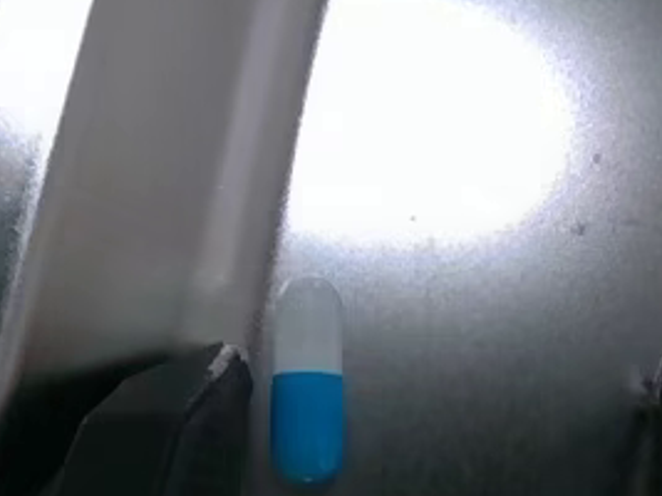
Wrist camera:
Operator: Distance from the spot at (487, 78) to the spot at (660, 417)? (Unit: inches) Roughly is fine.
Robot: Roughly 2 inches
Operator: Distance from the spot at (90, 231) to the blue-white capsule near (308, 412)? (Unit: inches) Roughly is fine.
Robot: Roughly 1 inch
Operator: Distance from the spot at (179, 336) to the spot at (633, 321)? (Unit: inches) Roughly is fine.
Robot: Roughly 2 inches
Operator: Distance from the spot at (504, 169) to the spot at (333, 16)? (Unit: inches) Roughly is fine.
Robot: Roughly 1 inch
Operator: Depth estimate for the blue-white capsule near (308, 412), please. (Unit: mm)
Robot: Roughly 100 millimetres
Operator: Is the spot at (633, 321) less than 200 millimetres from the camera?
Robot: Yes
